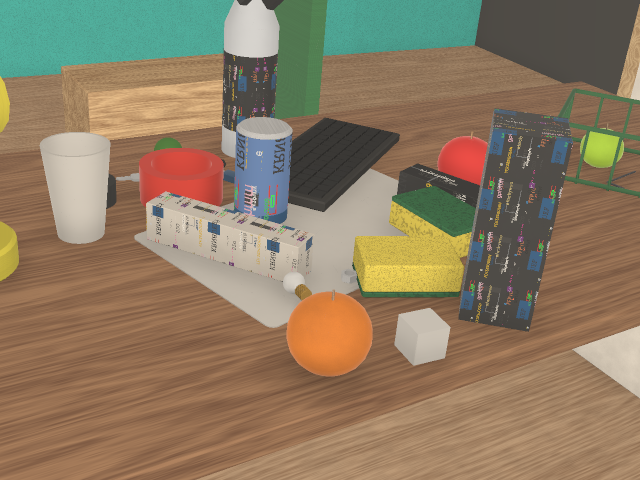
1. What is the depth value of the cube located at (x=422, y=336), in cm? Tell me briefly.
It's about 76 centimetres away.
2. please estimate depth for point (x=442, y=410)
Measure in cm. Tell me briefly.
Estimated at 205 centimetres.
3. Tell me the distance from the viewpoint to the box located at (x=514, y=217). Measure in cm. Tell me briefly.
Somewhere near 79 centimetres.
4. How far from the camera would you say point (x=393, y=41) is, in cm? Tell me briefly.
It's roughly 507 centimetres from the lens.
